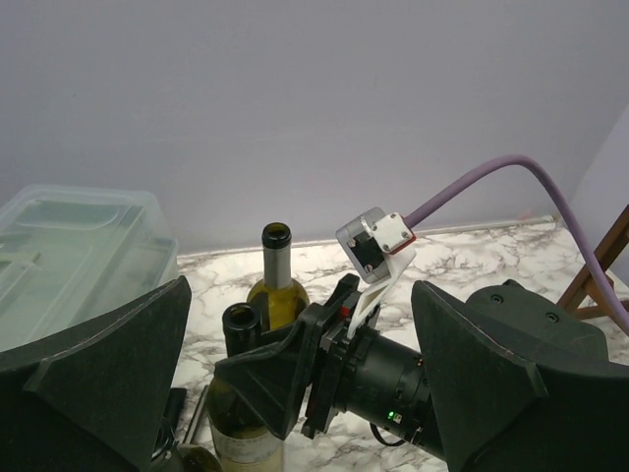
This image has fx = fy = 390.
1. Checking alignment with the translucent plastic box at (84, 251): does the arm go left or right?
Left
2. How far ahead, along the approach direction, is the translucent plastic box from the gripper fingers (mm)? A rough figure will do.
198 millimetres
